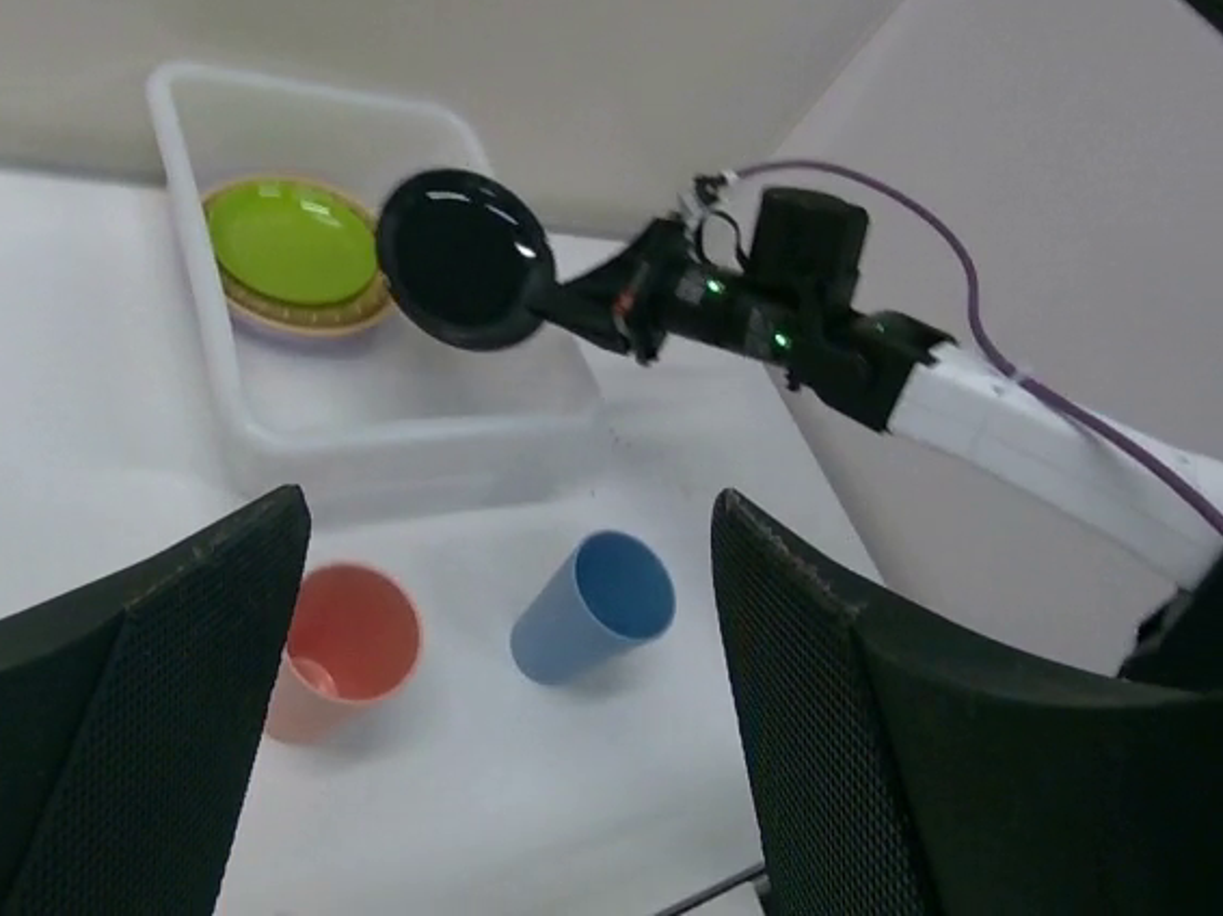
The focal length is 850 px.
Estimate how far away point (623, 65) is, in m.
0.892
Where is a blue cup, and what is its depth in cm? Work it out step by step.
Location: (608, 601)
Edges: (511, 642), (664, 566)
Span in the image = √((664 - 511)² + (642 - 566)²) = 171 px
Actual span ≈ 13.8 cm
Depth = focal length · actual span / span in the image = 850 · 13.8 / 171 = 68.6 cm
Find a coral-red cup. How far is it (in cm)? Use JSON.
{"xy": [353, 647], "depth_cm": 56.5}
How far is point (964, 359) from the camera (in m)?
0.520
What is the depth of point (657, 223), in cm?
64.2
